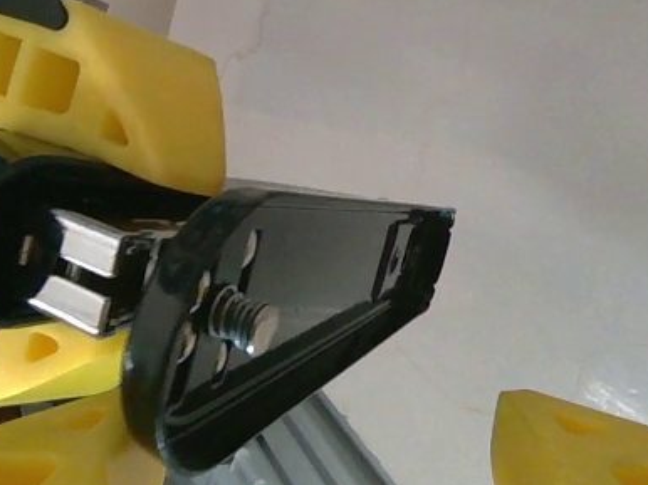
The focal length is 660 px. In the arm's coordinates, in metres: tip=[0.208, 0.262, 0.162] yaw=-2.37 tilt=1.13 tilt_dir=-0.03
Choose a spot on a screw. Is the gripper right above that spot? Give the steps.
Screw: pixel (262, 326)
Going straight down, the gripper lands at: (330, 418)
Gap right in the image ~ 0.009 m (measured parallel to the ground, though from here the point appears left of the landing spot)
Gap up in the image ~ 0.012 m
Image right, in the arm's axes = (cos(yaw), sin(yaw)) = (cos(-2.37), sin(-2.37)) = (-0.717, -0.697)
Image up, in the arm's axes = (-sin(yaw), cos(yaw)) = (0.697, -0.717)
Move = gap right * image right + gap up * image up = 0.009 * (-0.717, -0.697) + 0.012 * (0.697, -0.717) = (0.002, -0.015) m
Goal = tip + move = (0.208, 0.262) + (0.002, -0.015) = (0.210, 0.247) m
Length of the move = sqrt(0.002**2 + (-0.015)**2) = 0.015 m
Lined up (within 0.02 m)? 0.015 < 0.02, so yes
